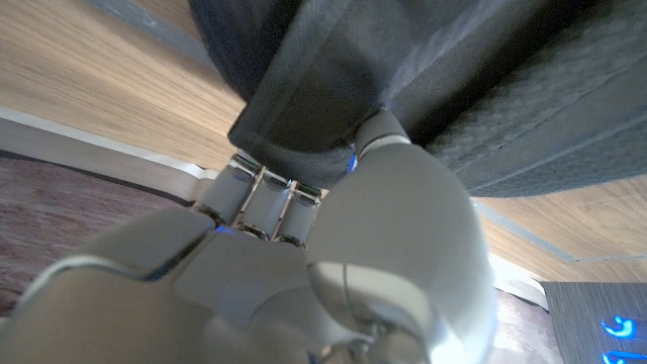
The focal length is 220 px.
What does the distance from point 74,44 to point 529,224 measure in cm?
54.2

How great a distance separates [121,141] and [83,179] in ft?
0.20

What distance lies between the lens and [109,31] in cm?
16.4

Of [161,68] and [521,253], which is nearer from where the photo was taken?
[161,68]

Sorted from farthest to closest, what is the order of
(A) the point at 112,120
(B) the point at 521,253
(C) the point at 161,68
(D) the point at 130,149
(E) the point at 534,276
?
(E) the point at 534,276
(B) the point at 521,253
(D) the point at 130,149
(A) the point at 112,120
(C) the point at 161,68

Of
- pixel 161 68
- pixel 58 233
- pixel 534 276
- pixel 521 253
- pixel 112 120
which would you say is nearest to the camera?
pixel 161 68

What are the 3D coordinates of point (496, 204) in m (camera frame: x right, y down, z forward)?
(0.229, 0.021, 0.288)

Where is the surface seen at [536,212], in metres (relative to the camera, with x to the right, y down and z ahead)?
(0.282, 0.030, 0.291)

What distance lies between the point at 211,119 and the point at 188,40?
81 millimetres

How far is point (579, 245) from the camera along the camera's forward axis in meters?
0.35

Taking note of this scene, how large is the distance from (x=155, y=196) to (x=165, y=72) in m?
0.15

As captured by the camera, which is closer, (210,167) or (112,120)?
(112,120)

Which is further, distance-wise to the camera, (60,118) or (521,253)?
(521,253)

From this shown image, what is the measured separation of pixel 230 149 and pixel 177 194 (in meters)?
0.09

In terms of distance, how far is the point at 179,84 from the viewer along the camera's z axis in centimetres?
19.8

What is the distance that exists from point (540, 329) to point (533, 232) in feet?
1.40

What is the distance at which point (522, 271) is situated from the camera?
53.7 cm

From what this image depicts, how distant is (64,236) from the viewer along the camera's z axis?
22.7 cm

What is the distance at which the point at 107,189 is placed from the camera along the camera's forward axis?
26.3 cm

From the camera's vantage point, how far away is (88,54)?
0.18 m

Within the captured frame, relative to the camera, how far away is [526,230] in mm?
340

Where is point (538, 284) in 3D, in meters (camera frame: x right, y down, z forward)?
(0.598, 0.245, 0.612)

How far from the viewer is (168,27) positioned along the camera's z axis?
0.507 ft
